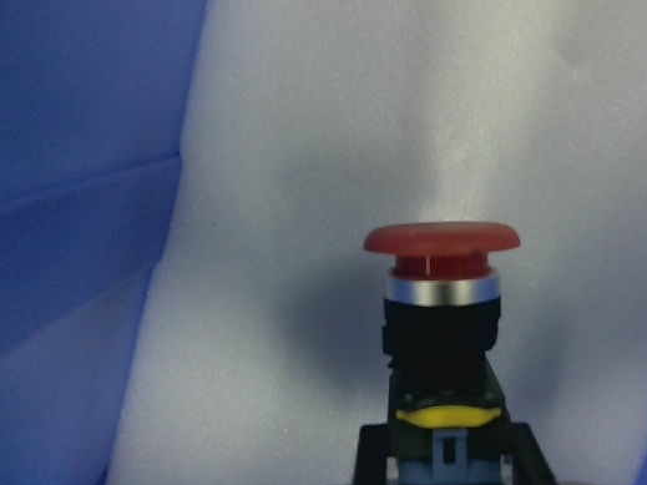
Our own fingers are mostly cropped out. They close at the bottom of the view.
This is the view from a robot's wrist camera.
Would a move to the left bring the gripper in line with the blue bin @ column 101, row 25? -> yep
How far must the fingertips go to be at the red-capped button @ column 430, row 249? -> around 63 millimetres
